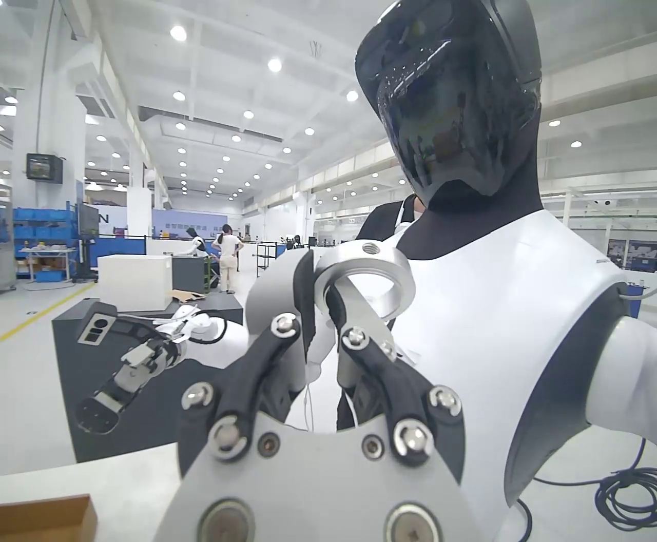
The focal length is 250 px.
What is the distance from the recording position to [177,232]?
22.023 feet

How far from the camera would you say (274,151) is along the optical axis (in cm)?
762.4

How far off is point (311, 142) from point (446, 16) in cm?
800.1

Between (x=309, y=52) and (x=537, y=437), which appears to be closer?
(x=537, y=437)

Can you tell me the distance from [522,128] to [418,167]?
0.343 ft

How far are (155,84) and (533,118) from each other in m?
7.440

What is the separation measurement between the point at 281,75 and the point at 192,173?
13.675ft

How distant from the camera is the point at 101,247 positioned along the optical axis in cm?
541.5

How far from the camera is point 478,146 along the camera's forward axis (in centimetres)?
24.1

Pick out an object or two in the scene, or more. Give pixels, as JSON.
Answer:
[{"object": "ring", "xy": [403, 285]}]

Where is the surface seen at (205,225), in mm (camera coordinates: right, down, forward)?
(-3413, -1438, 7193)

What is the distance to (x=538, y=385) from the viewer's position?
0.173m

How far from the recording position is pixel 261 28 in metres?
4.005

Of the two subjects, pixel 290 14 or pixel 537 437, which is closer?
pixel 537 437

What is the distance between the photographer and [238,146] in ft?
24.354

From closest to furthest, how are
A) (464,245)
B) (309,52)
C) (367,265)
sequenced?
(367,265)
(464,245)
(309,52)

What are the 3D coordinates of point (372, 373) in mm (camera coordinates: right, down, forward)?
(17, 32, 78)

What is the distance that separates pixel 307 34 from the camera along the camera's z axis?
4.103m
